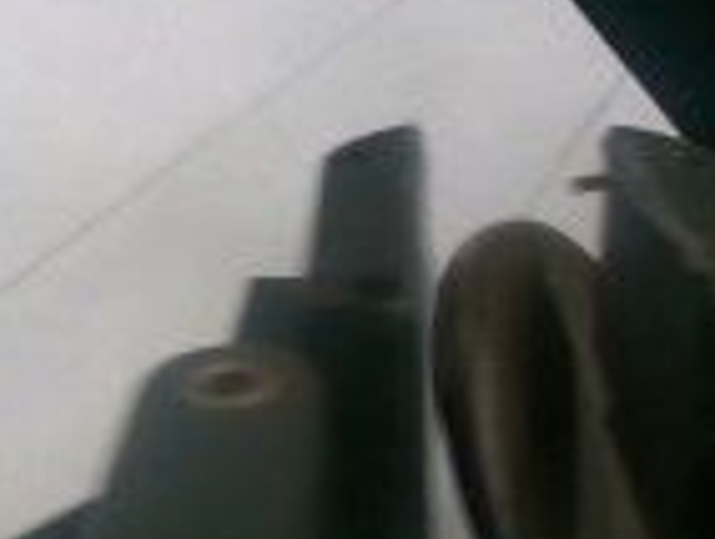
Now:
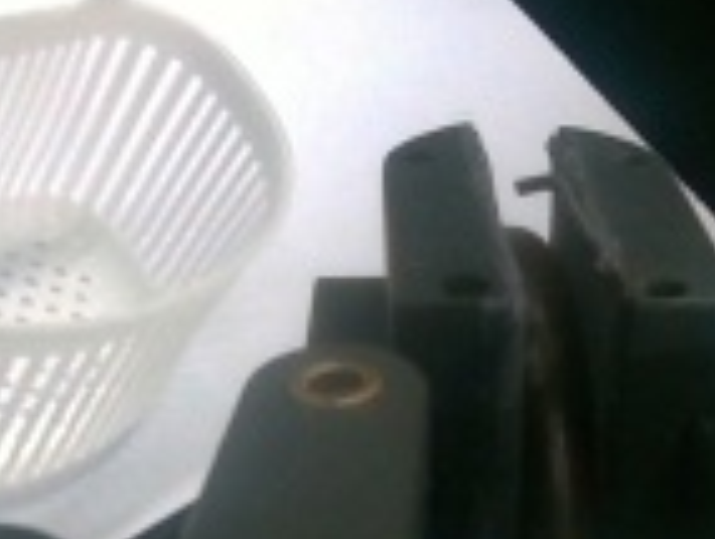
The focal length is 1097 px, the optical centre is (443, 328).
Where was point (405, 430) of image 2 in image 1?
on the gripper
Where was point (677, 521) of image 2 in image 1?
on the gripper
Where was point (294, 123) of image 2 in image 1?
out of view
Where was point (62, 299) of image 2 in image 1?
out of view
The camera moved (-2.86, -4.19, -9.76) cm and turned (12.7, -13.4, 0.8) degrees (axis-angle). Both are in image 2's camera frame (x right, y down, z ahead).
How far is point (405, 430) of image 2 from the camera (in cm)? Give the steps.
Same point in image 1: it moves with the camera, so can't triangulate
Depth ≈ 7.7 cm
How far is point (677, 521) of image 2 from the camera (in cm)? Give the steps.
Same point in image 1: it moves with the camera, so can't triangulate
Depth ≈ 9.1 cm
